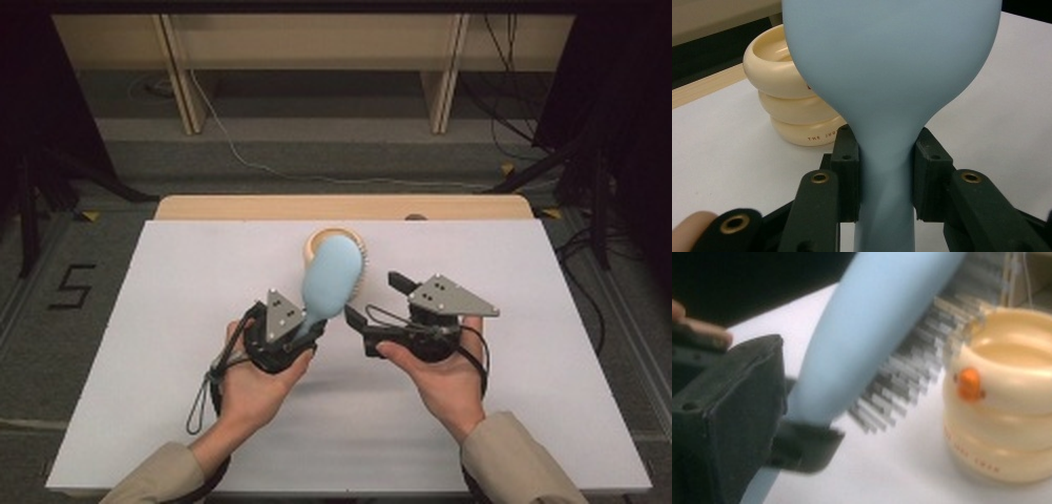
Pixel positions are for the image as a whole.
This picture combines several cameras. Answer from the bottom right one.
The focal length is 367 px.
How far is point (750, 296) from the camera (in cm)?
74.3
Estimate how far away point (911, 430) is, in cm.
31.7
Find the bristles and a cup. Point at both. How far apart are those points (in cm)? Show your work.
Bristles: at (918, 362), depth: about 13.0 cm
Cup: at (1015, 405), depth: about 22.6 cm
Gap in the image plane: about 7.5 cm
Depth gap = 22.6 - 13.0 = 9.6 cm
Straight-line distance = sqrt(gap in the image plane^2 + depth gap^2) = sqrt(7.5^2 + 9.6^2) = 12.2 cm
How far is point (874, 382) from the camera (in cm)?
13.2
